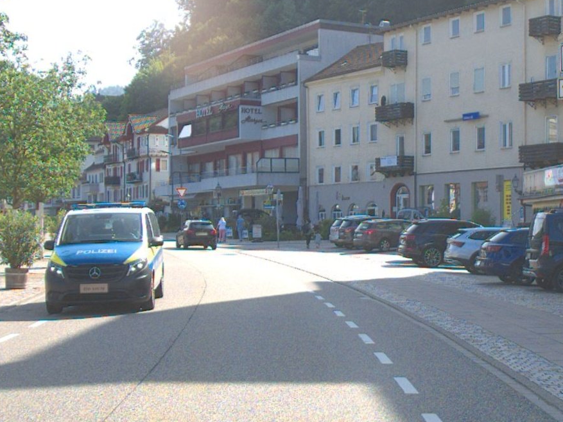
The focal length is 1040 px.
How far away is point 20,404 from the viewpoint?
30.4 feet

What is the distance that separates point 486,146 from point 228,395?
5998 centimetres

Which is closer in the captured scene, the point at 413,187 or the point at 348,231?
the point at 348,231

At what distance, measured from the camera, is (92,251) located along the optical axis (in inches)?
761

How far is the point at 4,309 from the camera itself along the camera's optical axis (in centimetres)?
2135

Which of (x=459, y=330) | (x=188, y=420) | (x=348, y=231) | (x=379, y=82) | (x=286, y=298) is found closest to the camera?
(x=188, y=420)

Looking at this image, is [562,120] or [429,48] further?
[429,48]

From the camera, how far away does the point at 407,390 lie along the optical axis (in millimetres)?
9754

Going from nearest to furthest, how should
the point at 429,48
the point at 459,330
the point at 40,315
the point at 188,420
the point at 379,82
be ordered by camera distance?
the point at 188,420, the point at 459,330, the point at 40,315, the point at 429,48, the point at 379,82

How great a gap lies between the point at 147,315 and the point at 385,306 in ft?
15.8

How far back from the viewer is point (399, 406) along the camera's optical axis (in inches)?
348

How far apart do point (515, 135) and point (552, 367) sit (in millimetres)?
55527

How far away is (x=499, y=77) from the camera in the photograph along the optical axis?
66.6 metres

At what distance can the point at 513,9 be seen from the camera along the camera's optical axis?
65.6 metres

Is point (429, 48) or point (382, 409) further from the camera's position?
point (429, 48)

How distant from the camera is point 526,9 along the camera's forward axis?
64.5 meters

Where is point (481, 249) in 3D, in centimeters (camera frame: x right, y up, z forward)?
(523, -97, 2683)

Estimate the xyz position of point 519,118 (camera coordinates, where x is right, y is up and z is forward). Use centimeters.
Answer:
(1511, 559, 6497)

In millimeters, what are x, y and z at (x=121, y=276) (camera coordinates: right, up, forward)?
(-2911, -1144, 19174)

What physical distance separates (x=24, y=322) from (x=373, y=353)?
740cm

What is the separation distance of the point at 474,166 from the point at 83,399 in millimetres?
61045

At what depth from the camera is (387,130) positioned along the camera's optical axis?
3029 inches

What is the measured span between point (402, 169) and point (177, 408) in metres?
65.6
